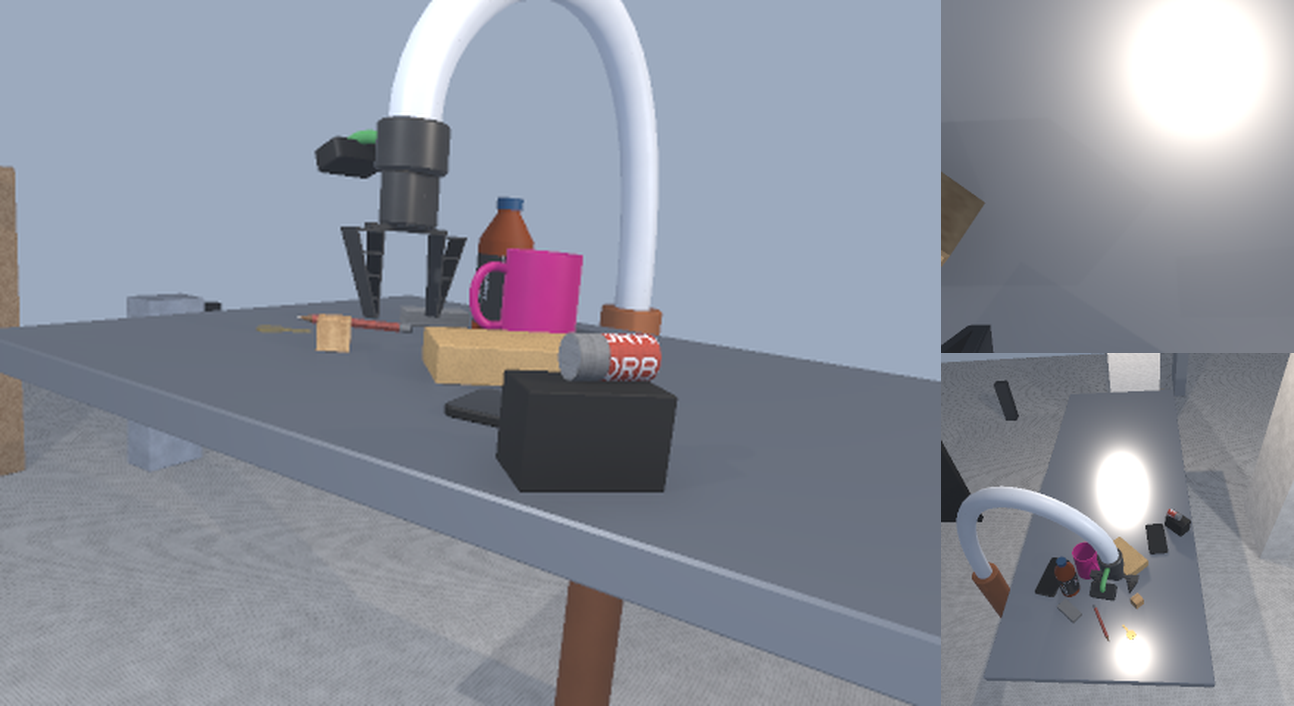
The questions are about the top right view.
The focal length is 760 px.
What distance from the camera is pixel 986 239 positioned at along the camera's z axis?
0.193 m

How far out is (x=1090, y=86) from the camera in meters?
0.176

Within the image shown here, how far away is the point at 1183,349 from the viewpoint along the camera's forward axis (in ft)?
0.653

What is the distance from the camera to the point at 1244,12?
0.167m

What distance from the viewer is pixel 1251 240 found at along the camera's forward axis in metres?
0.186
